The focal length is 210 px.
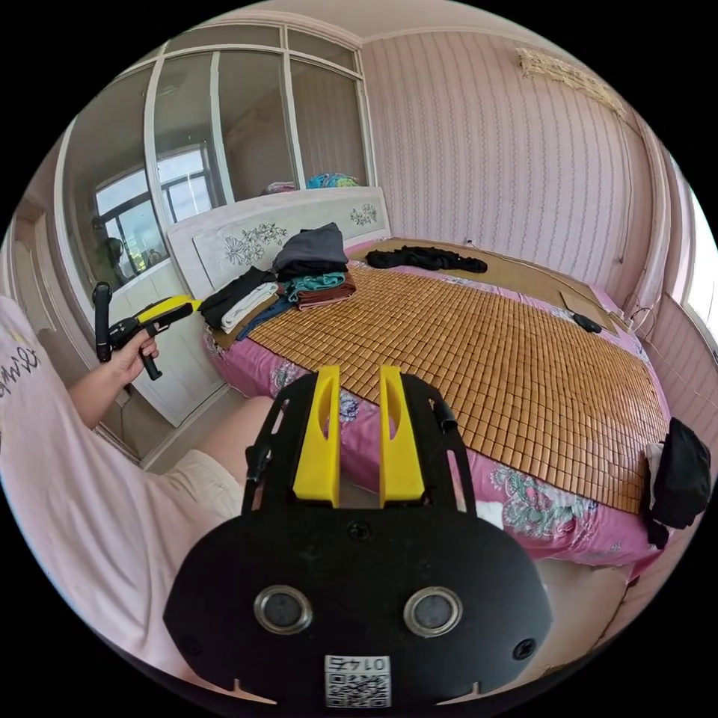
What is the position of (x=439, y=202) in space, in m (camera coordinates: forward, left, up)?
(1.491, -0.732, 1.498)

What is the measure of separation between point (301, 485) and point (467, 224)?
7.140ft

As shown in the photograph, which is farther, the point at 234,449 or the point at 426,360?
the point at 426,360

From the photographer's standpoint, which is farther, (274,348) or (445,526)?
(274,348)

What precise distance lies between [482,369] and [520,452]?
25.9 cm

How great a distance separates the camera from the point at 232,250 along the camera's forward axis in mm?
886

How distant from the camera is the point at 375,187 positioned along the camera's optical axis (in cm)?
157.4

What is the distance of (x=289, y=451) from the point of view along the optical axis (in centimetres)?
7.0

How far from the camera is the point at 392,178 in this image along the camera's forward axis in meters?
1.543

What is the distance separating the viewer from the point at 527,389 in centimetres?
46.5

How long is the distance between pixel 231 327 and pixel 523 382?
1.020 metres

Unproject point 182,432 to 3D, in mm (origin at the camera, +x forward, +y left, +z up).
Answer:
(995, 1121, -422)

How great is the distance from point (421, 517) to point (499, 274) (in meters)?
1.526

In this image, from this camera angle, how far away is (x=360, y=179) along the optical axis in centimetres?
156.1

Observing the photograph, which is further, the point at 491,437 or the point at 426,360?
the point at 426,360

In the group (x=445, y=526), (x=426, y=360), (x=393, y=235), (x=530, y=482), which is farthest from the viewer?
(x=393, y=235)

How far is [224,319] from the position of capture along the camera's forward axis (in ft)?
2.206

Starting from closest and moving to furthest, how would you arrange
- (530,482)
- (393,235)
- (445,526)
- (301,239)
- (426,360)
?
(445,526) < (530,482) < (426,360) < (301,239) < (393,235)

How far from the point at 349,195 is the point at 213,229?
3.770ft

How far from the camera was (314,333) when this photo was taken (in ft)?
2.414

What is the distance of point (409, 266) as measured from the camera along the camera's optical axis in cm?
119.8

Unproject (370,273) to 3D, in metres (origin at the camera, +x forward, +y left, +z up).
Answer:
(1.146, -0.063, 0.536)

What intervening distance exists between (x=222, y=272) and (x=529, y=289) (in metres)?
1.711
